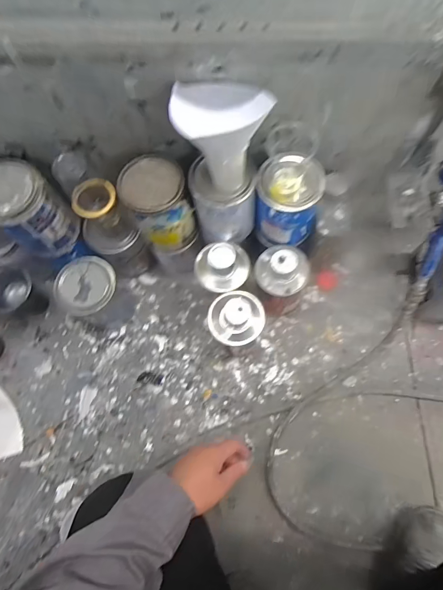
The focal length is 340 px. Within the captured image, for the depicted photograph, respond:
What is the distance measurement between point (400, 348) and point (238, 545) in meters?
0.52

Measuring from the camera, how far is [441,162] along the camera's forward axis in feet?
1.63

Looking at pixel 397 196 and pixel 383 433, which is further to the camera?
pixel 383 433

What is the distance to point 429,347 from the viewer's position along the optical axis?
0.71 metres

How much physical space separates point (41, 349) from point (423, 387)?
0.82 metres

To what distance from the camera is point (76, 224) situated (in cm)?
69.6

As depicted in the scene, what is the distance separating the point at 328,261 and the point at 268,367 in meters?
0.26

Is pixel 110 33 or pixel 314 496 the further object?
pixel 314 496

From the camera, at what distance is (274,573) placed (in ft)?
2.00

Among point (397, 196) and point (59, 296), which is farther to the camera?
point (59, 296)

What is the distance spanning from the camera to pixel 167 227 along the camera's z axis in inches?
23.72

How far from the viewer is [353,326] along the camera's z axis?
72.8 centimetres

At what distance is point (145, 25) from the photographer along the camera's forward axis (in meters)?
0.42

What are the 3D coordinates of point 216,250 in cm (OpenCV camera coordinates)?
(-0.2, -7.4, 61.1)

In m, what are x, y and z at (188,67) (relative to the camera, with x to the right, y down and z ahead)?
(-0.037, -0.295, 0.474)

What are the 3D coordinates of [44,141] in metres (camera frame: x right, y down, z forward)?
(-0.274, -0.241, 0.602)

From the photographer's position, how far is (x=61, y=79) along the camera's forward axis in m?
0.50

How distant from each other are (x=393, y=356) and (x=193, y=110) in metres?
0.61

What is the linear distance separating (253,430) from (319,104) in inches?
23.41

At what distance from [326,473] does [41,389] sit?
23.97 inches

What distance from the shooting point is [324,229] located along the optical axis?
2.049 feet

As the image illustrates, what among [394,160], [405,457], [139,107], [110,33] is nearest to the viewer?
[110,33]

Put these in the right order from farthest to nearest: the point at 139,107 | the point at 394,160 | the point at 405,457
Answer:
the point at 405,457 > the point at 394,160 > the point at 139,107
